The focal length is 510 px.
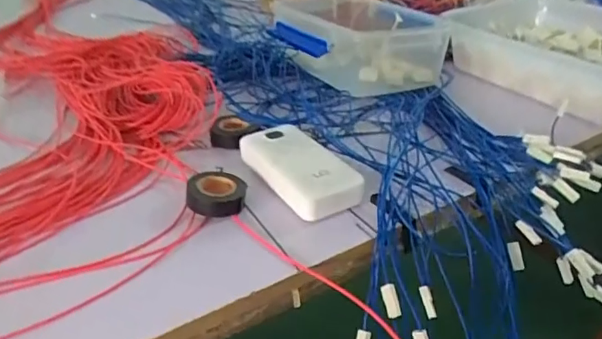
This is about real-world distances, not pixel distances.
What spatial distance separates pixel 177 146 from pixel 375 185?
251mm

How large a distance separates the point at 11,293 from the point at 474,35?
0.629 m

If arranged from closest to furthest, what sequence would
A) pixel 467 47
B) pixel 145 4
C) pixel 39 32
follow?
pixel 467 47
pixel 39 32
pixel 145 4

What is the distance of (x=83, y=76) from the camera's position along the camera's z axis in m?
0.711

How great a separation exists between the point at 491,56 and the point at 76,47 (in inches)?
26.17

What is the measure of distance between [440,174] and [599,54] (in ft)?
1.143

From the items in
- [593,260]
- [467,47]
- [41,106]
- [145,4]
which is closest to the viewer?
[593,260]

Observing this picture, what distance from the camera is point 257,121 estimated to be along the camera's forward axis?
1.885 ft

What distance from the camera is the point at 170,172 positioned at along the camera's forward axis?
20.58 inches

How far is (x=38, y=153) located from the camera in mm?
566

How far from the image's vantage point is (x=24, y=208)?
18.82 inches

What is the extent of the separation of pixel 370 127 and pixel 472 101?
0.628 feet

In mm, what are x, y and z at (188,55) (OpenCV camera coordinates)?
(-175, -177, 790)

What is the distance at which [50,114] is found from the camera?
2.070 ft

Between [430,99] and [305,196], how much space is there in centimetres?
26.4

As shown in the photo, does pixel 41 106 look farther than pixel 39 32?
No

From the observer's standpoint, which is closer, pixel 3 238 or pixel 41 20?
pixel 3 238

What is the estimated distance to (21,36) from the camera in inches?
36.27

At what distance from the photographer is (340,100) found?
0.653 m

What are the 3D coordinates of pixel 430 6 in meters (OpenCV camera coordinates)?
(0.235, -0.296, 0.918)

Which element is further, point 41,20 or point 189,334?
point 41,20

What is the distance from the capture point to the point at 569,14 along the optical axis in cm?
89.7

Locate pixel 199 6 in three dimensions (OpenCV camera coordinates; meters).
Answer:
(-0.215, -0.343, 1.066)
